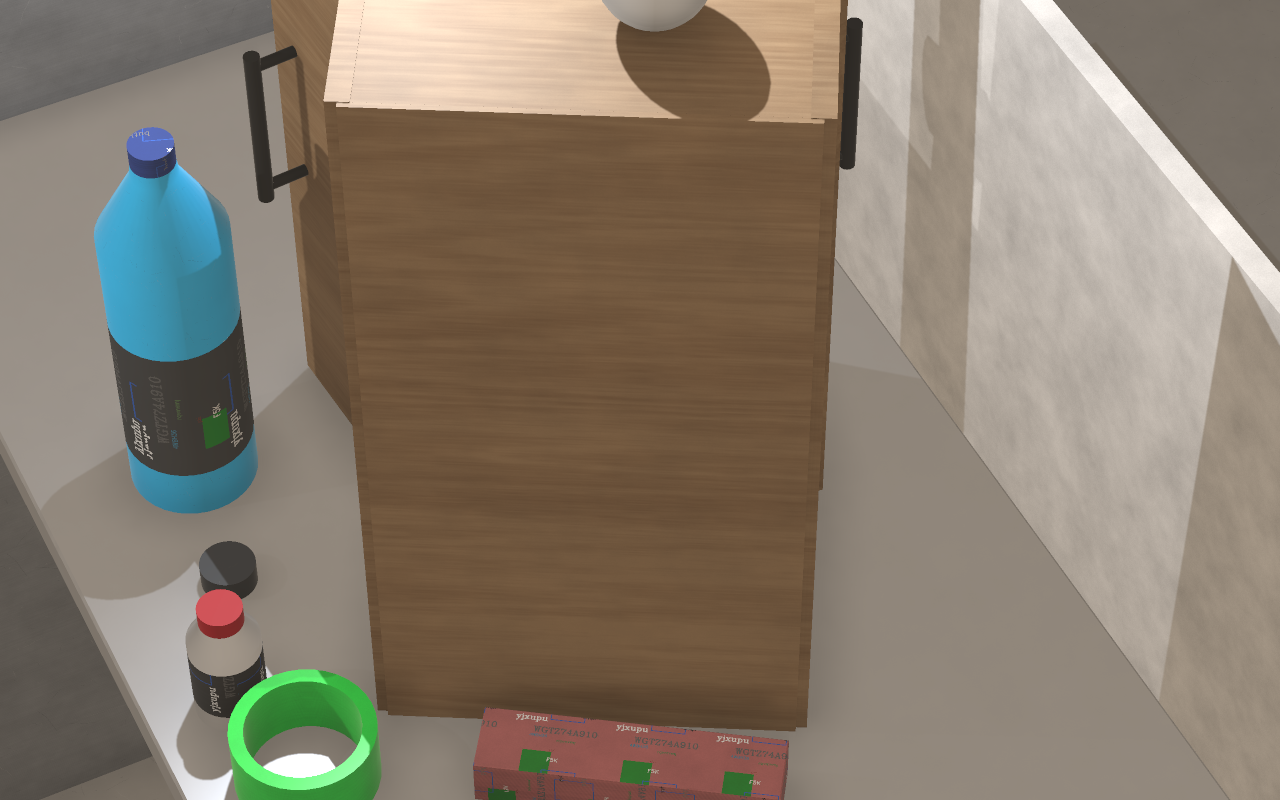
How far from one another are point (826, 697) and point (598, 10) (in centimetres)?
57.4

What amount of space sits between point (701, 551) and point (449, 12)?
1.334 ft

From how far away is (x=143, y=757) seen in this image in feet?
11.441

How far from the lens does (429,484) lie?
2318 mm

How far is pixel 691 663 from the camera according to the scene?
2.437 meters

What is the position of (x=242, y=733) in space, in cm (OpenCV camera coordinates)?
(-25.3, 21.2, 242.6)

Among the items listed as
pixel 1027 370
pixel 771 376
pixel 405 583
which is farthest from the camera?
pixel 1027 370

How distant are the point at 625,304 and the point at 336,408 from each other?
52.9 cm

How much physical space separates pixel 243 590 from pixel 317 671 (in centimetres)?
12.1

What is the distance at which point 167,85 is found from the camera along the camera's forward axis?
2.889 m

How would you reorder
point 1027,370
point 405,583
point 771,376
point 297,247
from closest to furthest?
point 771,376, point 405,583, point 297,247, point 1027,370

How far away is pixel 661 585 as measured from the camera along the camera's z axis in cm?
238.0

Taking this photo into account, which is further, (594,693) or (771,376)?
(594,693)

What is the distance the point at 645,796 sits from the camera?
242.2 cm

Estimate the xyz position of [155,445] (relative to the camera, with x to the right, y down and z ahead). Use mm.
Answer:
(-325, 31, 2561)

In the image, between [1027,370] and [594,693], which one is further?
[1027,370]

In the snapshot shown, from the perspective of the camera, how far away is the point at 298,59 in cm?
243.5

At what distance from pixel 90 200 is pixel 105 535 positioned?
322mm

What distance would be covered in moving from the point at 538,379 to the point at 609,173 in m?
0.178

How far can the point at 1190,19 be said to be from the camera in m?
4.143

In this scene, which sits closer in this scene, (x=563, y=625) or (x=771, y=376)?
(x=771, y=376)

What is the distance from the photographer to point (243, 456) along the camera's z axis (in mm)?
2599

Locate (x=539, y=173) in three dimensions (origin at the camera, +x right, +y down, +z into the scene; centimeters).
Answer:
(-5.6, -12.5, 211.3)
